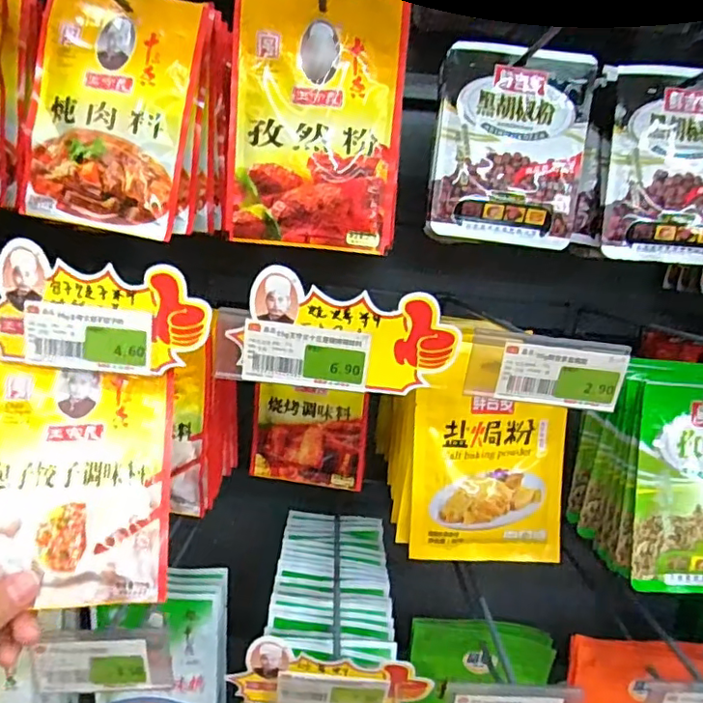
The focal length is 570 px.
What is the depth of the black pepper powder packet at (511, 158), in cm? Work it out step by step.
Opposite edges: (522, 46), (496, 243)
Actual span ≈ 16.6 cm
Span in pixels = √((522 - 496)² + (243 - 46)²) = 199 px
Depth = focal length × actual span / span in pixels = 570 × 16.6 / 199 = 47.5 cm
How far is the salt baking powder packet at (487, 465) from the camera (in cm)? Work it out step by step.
Opposite edges: (487, 397), (487, 561)
Actual span ≈ 13.8 cm
Span in pixels = 561 - 397 = 164 px
Depth = focal length × actual span / span in pixels = 570 × 13.8 / 164 = 48.0 cm
